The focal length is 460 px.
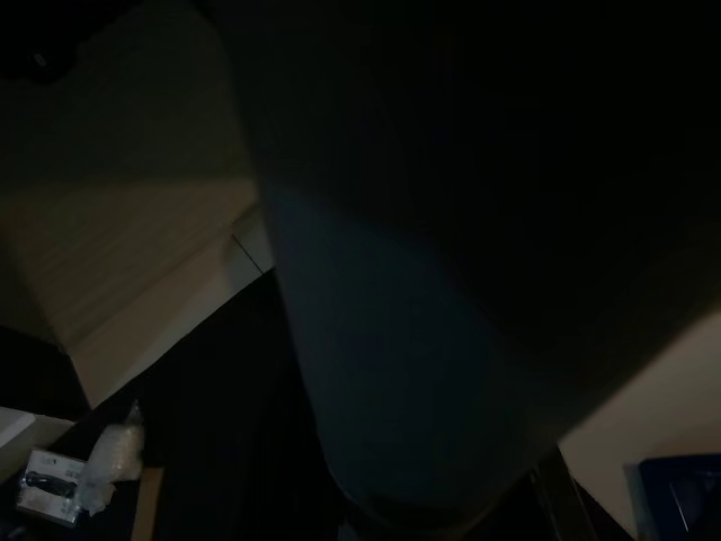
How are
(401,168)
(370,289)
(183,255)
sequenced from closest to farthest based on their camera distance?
(370,289)
(401,168)
(183,255)

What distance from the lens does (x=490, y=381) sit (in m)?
0.068

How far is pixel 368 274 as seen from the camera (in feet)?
0.241

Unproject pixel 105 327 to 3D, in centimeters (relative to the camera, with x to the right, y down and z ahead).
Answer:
(-52.7, 11.8, 92.8)

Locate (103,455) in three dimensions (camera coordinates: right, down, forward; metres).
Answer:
(-0.430, 0.309, 0.750)

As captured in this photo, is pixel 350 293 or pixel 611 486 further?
pixel 611 486

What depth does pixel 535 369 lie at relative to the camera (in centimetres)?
7.5

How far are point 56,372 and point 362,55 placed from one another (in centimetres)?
99.2

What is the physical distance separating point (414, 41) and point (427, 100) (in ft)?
0.036

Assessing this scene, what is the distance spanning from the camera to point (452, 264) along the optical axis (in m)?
0.075

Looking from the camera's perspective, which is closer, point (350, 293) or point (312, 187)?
point (350, 293)

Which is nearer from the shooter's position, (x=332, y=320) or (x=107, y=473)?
(x=332, y=320)

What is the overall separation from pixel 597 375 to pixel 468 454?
5.5cm

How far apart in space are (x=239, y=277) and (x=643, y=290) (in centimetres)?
88.2

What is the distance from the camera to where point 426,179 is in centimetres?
9.1

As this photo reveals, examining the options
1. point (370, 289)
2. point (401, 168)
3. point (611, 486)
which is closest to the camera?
point (370, 289)

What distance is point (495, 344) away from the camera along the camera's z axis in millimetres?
70

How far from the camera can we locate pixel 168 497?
0.747 meters

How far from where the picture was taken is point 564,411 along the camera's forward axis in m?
0.080

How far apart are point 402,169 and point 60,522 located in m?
0.961

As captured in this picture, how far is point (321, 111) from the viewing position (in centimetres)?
9.4

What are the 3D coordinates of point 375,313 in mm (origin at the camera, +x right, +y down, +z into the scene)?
(2, 7, 70)
